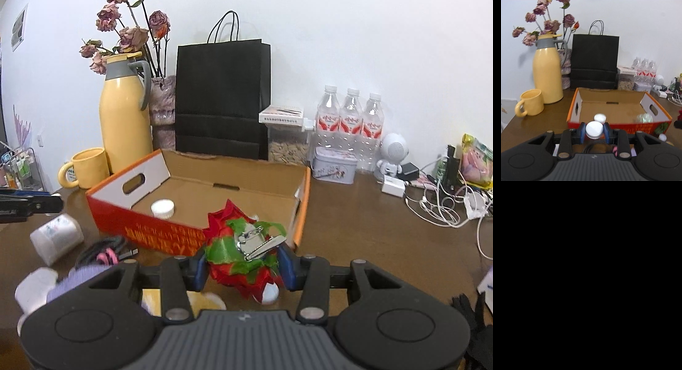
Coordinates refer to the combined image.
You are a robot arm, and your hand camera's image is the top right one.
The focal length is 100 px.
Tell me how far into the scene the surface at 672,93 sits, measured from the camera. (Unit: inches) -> 25.2 in
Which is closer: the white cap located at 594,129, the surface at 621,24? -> the white cap located at 594,129
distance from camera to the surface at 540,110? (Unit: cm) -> 37.9 cm
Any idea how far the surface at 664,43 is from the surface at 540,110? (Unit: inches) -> 35.3 in
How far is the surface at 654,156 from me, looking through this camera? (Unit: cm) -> 4.7 cm
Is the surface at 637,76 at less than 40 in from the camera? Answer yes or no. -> yes
